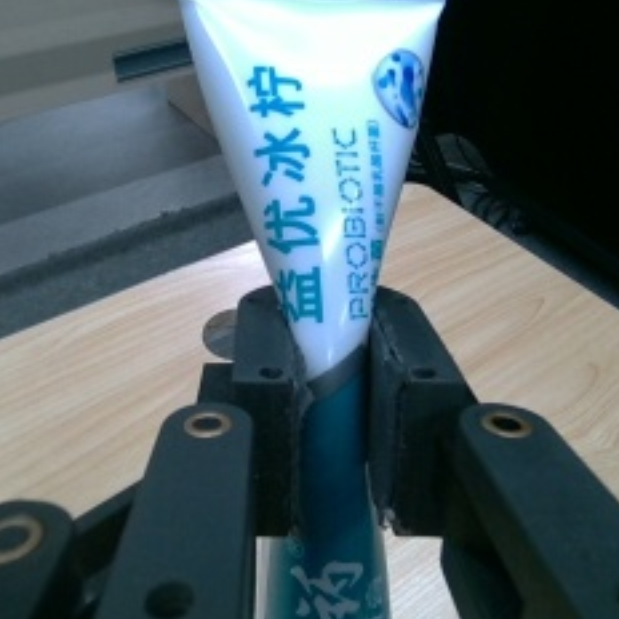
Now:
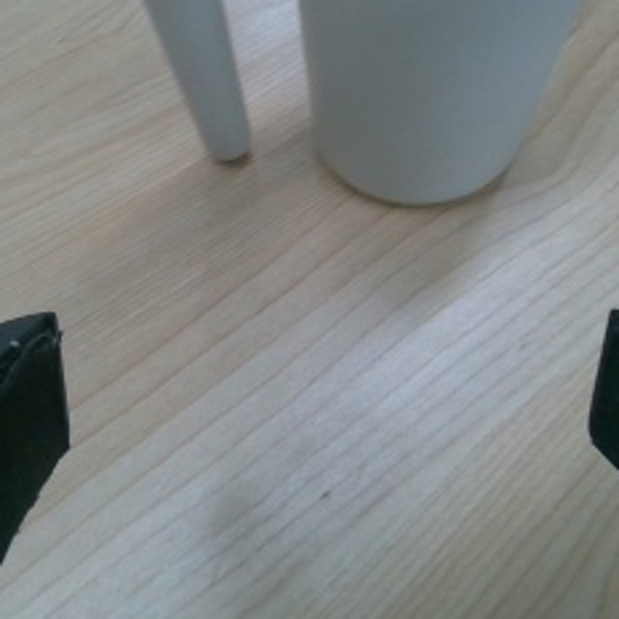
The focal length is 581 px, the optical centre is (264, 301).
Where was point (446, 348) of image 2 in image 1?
out of view
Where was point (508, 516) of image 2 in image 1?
out of view
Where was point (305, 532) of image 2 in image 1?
out of view
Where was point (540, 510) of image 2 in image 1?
out of view
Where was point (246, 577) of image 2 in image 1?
out of view
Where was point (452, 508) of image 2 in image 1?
out of view
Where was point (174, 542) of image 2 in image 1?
out of view
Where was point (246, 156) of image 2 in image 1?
out of view
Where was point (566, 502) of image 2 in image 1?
out of view
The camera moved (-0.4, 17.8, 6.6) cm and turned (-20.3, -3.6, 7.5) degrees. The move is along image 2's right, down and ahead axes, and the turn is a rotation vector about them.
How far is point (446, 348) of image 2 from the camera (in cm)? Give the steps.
Same point in image 1: out of view, so can't triangulate
Depth ~ 16.8 cm
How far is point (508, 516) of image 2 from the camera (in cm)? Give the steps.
Same point in image 1: out of view, so can't triangulate
Depth ~ 14.6 cm
